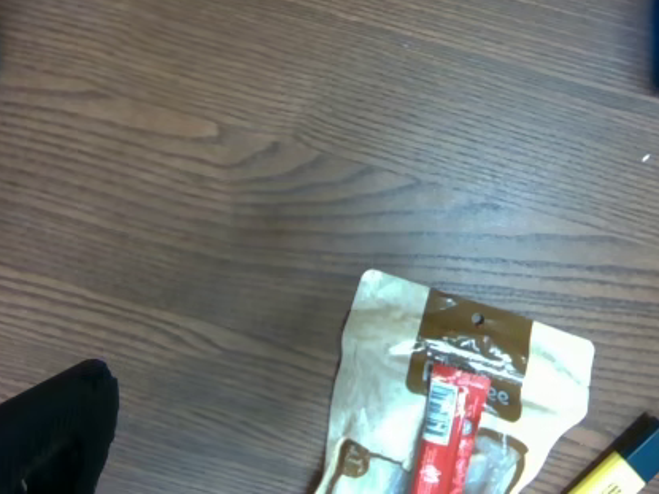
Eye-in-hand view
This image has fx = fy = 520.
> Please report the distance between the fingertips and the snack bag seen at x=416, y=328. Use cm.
Roughly 22 cm.
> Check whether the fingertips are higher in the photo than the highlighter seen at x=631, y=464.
Yes.
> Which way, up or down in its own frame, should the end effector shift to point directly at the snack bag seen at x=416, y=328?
Move the gripper down.
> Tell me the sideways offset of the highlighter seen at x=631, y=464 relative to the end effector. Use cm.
15 cm right, approximately.
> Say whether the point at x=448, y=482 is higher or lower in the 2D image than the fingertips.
In the 2D image, the point at x=448, y=482 appears lower than the fingertips.
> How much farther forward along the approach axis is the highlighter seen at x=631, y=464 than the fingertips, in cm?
Approximately 14 cm.
